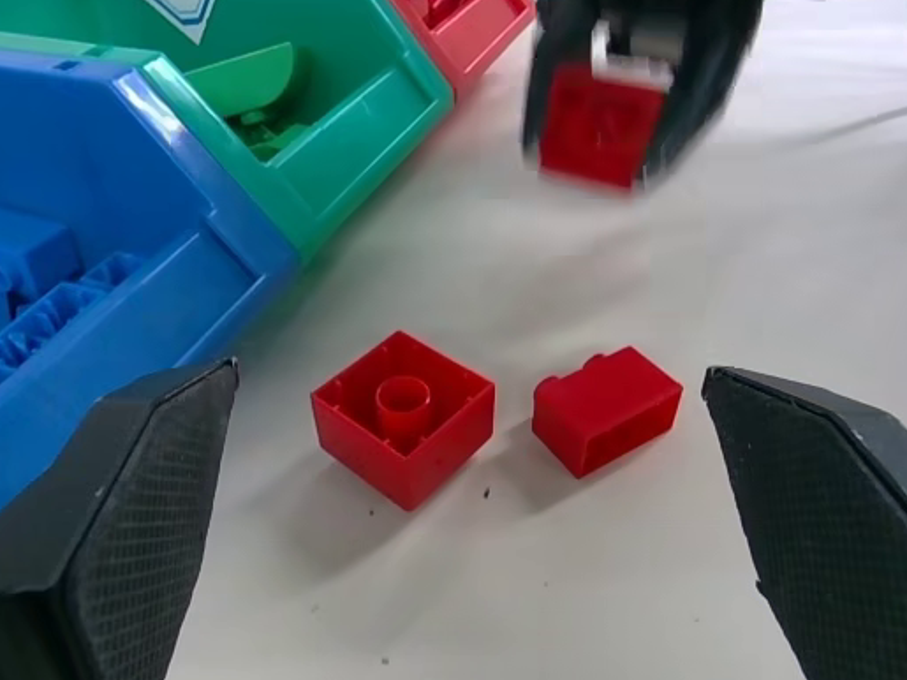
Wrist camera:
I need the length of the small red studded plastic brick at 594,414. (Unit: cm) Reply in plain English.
Roughly 3.5 cm.
